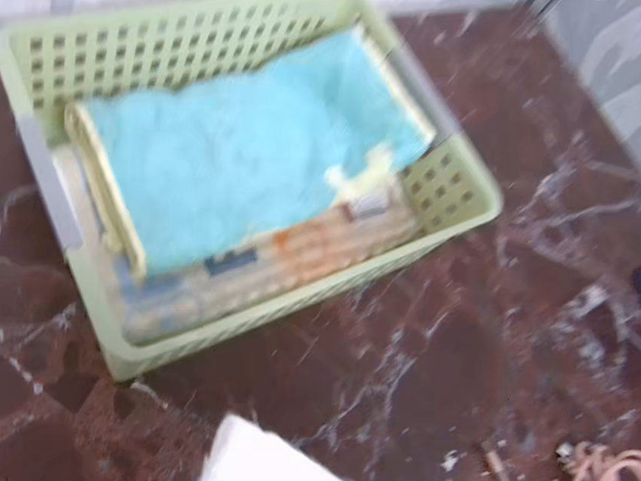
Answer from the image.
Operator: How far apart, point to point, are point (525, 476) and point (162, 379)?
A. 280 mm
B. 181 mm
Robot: A
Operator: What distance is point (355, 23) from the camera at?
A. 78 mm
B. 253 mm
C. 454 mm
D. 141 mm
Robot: C
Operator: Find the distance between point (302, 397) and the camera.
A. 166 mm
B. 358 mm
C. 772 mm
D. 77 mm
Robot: B
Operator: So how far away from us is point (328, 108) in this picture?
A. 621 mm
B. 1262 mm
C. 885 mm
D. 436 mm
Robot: D
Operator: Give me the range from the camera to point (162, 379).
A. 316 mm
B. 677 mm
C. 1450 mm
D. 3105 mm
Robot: A
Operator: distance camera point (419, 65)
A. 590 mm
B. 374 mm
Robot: A
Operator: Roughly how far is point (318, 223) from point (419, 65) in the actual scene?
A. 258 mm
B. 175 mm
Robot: A
